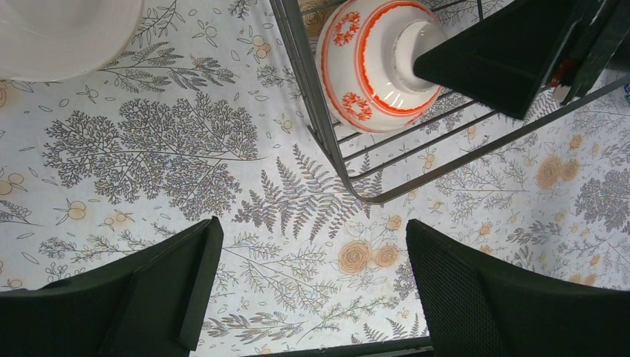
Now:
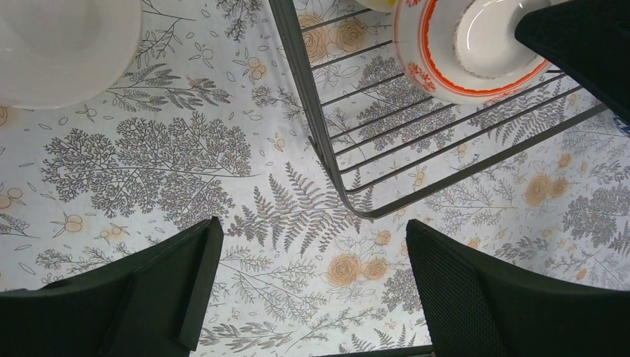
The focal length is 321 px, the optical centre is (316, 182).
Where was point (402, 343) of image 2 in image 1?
[415, 332]
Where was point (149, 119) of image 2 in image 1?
[153, 100]
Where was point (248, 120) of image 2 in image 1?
[254, 101]
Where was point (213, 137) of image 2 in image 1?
[218, 119]
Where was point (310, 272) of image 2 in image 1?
[320, 259]
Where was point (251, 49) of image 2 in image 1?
[255, 27]
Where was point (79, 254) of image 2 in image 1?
[83, 243]
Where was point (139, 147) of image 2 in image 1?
[142, 130]
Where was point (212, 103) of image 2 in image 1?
[217, 83]
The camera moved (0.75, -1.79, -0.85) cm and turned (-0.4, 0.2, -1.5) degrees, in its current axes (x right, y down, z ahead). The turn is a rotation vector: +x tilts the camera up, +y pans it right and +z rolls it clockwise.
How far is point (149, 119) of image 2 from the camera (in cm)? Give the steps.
In image 1: (153, 100)
Lens distortion: small
Without the rotation = (153, 100) rotated by (0.4, -0.2, 1.5) degrees = (154, 93)
Disparity in y = 93 - 119 = -26 px
Pixels from centre = 93 - 182 = -89 px
Depth = (focal length * move down - pixels from centre * move ahead) / disparity = (321 * (-1.79) - (-89) * (-0.85)) / (-26) = (-574.59 - 75.65) / (-26) = -650.24 / (-26) = 25.0 cm
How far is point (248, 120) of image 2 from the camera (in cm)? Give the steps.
In image 1: (254, 101)
Lens distortion: small
Without the rotation = (254, 101) rotated by (0.4, -0.2, 1.5) degrees = (255, 97)
Disparity in y = 97 - 120 = -23 px
Pixels from centre = 97 - 182 = -85 px
Depth = (focal length * move down - pixels from centre * move ahead) / disparity = (321 * (-1.79) - (-85) * (-0.85)) / (-23) = (-574.59 - 72.25) / (-23) = -646.84 / (-23) = 28.1 cm
